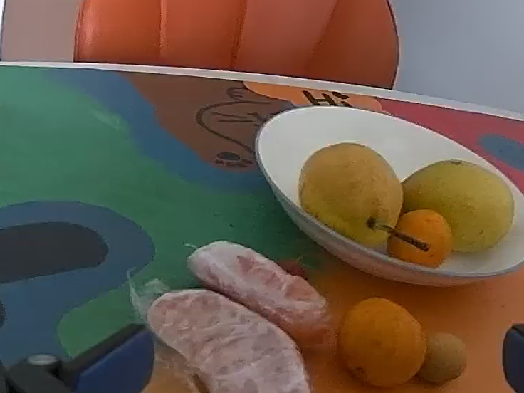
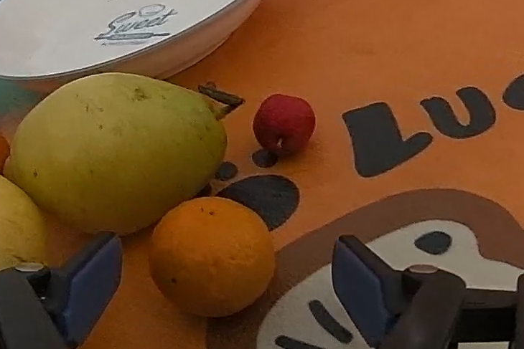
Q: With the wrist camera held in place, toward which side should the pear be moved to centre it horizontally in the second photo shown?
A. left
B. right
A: B
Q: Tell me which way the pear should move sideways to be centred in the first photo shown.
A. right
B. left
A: B
